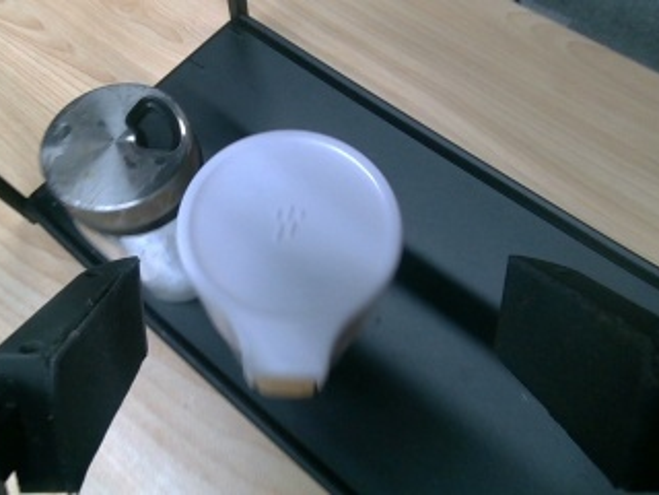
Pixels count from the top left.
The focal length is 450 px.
Prompt: Tell me how wide the white-lidded bottle near column 291, row 246 is. Roughly is fine.
Response: 2 inches

Prompt: When you look at this picture and think about how far things are from the camera, which would you say is nearer, the white-lidded bottle near column 291, row 246 or the metal-capped shaker near column 118, row 153?
[1] the metal-capped shaker [2] the white-lidded bottle
Response: [2]

